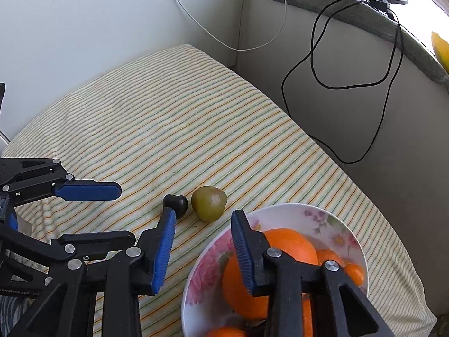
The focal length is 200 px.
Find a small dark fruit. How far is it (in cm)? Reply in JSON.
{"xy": [176, 202], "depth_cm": 17.7}
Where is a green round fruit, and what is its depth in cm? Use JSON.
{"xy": [209, 202], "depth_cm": 17.0}
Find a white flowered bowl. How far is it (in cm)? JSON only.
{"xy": [344, 228], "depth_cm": 14.4}
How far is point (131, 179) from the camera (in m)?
0.21
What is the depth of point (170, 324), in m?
0.13
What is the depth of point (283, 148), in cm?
22.7
